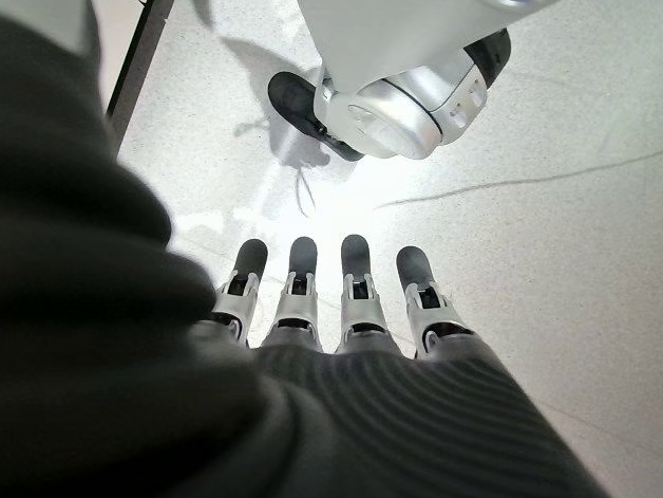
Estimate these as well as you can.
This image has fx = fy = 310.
(1) Can you tell me whether pixel column 160, row 176 or pixel column 561, row 425 is closer to the camera?
Solution: Pixel column 160, row 176 is closer.
(2) What's the depth of pixel column 232, row 68 in this frame? A rough figure will do.
Solution: Maybe 471 mm.
(3) Check whether the distance from the camera to pixel column 554, row 269 is below 760 mm. Write 1 for yes and 0 for no.
Solution: 1
(4) how about pixel column 280, row 166, is it farther than 200 mm from the camera
Write 1 for yes and 0 for no.
Solution: 1
(5) Please tell me the depth of pixel column 575, row 218 as seen from the camera. A rough figure will do.
Solution: Roughly 548 mm.
(6) How far from pixel column 554, row 269 is pixel column 561, row 425? A rough figure will do.
Solution: approx 295 mm
(7) Is distance camera to pixel column 505, row 89 smaller than 1100 mm? Write 1 for yes and 0 for no.
Solution: 1
